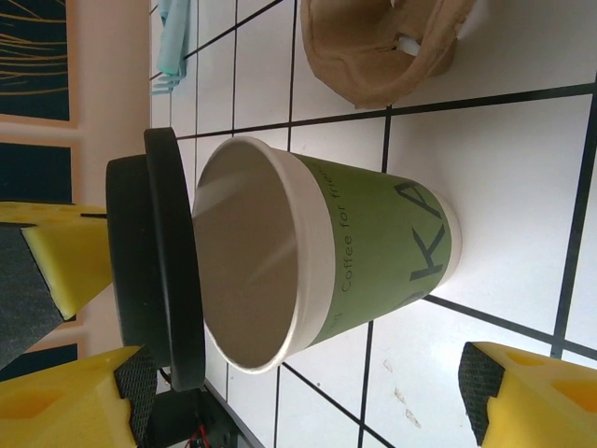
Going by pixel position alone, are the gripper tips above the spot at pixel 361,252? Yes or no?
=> No.
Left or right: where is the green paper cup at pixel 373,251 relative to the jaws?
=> Right.
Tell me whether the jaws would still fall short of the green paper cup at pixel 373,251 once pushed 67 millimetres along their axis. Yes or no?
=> No.
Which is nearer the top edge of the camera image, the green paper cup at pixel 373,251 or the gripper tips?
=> The green paper cup at pixel 373,251.
